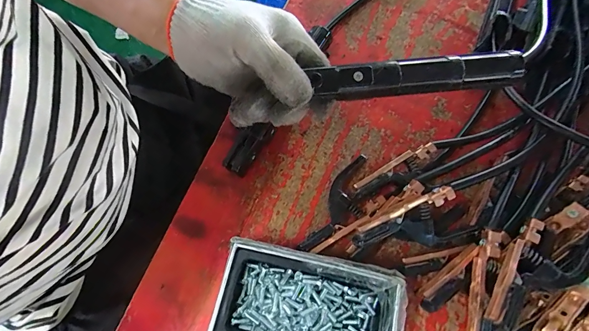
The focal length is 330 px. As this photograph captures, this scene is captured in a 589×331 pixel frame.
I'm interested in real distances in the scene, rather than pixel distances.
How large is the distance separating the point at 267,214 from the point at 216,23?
0.610 feet

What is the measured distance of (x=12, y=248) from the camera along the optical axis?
246 mm

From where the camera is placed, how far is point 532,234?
27.8cm

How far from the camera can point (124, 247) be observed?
0.367 metres

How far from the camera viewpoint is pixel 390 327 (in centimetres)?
27.6

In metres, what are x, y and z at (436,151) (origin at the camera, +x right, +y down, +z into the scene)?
(0.148, -0.015, 0.347)

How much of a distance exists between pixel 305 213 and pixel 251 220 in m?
0.056

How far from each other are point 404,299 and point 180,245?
0.215m

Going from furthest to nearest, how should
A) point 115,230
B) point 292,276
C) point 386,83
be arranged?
point 115,230 → point 292,276 → point 386,83

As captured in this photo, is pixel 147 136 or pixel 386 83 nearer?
pixel 386 83

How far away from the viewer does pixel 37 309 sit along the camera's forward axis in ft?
1.143

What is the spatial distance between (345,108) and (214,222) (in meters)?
0.192

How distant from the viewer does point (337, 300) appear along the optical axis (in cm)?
30.2

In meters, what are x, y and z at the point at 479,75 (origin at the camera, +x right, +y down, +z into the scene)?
(0.155, -0.075, 0.278)

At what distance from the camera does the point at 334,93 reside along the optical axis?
0.898 feet

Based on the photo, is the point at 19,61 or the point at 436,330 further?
the point at 436,330

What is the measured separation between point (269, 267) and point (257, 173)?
0.329ft

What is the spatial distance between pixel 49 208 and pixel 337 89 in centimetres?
24.9

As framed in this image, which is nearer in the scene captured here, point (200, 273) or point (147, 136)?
point (200, 273)

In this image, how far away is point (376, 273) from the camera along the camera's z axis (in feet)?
0.933

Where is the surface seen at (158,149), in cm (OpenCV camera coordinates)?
(-17.5, -2.1, 43.0)

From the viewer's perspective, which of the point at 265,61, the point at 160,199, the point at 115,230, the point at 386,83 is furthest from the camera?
the point at 160,199

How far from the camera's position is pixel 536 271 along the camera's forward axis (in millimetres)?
267
